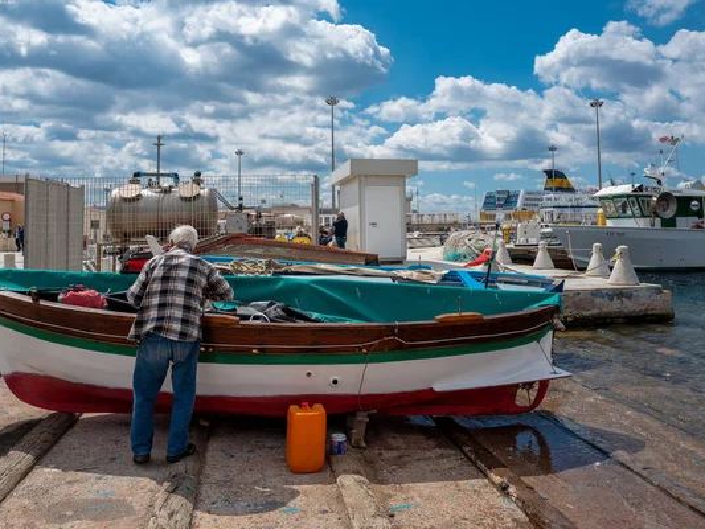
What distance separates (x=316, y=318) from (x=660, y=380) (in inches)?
220

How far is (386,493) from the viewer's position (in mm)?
3847

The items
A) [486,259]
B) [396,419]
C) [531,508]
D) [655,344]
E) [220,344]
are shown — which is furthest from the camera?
[486,259]

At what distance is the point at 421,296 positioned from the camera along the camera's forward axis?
5619 mm

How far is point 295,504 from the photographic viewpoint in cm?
357

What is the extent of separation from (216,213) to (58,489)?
29.0 feet

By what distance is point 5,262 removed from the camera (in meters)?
9.52

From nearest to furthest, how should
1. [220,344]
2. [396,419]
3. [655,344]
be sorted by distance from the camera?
[220,344], [396,419], [655,344]

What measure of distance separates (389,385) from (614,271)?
971cm

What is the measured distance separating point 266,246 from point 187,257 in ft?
19.2

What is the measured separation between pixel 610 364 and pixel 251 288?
19.8 feet

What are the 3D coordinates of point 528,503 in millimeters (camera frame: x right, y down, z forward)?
(1157, 1572, 3717)

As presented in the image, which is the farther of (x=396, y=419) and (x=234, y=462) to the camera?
(x=396, y=419)

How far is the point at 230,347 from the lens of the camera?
4363mm

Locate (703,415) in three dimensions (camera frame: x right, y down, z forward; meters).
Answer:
(3.95, 1.71, 6.40)

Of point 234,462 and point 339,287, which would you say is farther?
point 339,287

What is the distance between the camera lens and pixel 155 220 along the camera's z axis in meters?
11.4

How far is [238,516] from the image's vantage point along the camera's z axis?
3.38 meters

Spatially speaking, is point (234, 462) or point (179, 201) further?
point (179, 201)

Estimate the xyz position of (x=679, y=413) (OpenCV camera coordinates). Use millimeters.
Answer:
(3712, 1692, 6450)

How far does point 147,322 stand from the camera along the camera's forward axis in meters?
3.92

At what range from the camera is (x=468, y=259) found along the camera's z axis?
65.5 ft

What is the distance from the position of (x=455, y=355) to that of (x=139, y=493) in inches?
104
